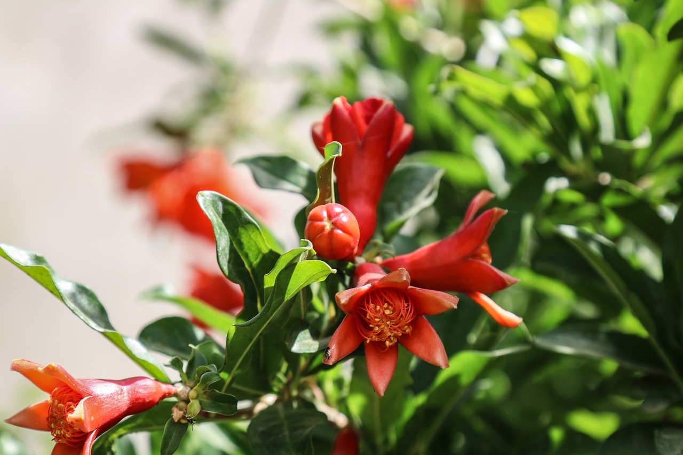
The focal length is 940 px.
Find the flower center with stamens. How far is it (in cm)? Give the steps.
Pixel: (61, 415)
Edge pixels: (60, 386), (70, 446)
Apparent size = √((70 - 60)² + (446 - 386)²) = 61 px
True size ≈ 1.5 cm
Distance = focal length · true size / apparent size = 940 · 1.5 / 61 = 23.1 cm
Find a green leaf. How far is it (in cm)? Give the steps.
Pixel: (276, 303)
Edge pixels: (222, 370), (311, 248)
Apparent size = √((311 - 222)² + (370 - 248)²) = 151 px
True size ≈ 3.8 cm
Distance = focal length · true size / apparent size = 940 · 3.8 / 151 = 23.7 cm
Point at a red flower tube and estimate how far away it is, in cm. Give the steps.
Pixel: (82, 405)
Edge pixels: (6, 420), (174, 394)
Apparent size = √((174 - 6)² + (420 - 394)²) = 170 px
True size ≈ 4.2 cm
Distance = focal length · true size / apparent size = 940 · 4.2 / 170 = 23.2 cm
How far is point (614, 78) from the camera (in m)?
0.34
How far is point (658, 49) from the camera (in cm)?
31.3
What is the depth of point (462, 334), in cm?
31.6
